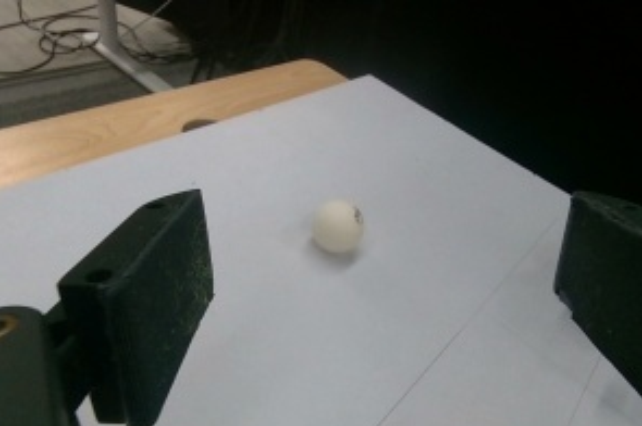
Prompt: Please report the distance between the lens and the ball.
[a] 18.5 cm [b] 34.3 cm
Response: b

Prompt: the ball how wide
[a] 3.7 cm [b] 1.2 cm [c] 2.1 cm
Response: a

